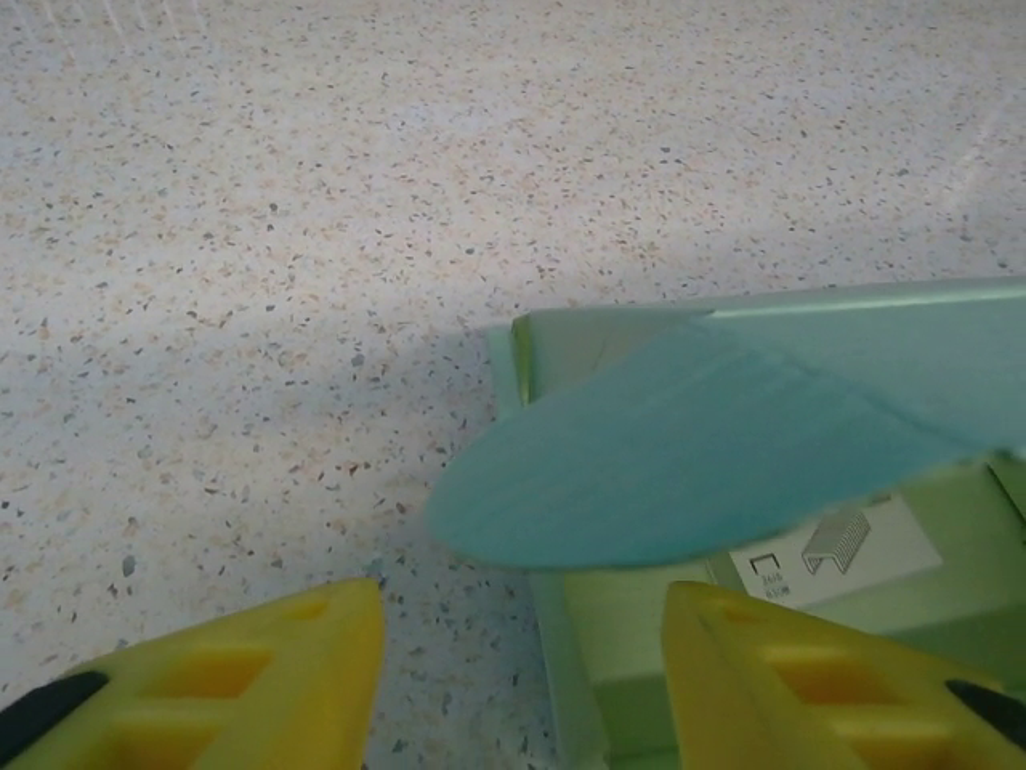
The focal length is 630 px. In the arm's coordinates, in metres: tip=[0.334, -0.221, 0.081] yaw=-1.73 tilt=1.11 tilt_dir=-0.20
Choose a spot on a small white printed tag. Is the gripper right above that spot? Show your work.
Small white printed tag: at (868, 544)
Where the gripper would land: (495, 699)
Gap right in the image ≈ 0.105 m
Gap up in the image ≈ 0.041 m
Image right, in the arm's axes = (cos(yaw), sin(yaw)) = (cos(-1.73), sin(-1.73)) = (-0.159, -0.987)
Image up, in the arm's axes = (-sin(yaw), cos(yaw)) = (0.987, -0.159)
Move = gap right × image right + gap up × image up = 0.105 × (-0.159, -0.987) + 0.041 × (0.987, -0.159) = (0.024, -0.110) m
Goal = tip + move = (0.334, -0.221) + (0.024, -0.110) = (0.358, -0.331) m
Length of the move = √(0.024² + (-0.110)²) = 0.113 m
Lined up (within 0.02 m)? 0.113 ≥ 0.02, so no
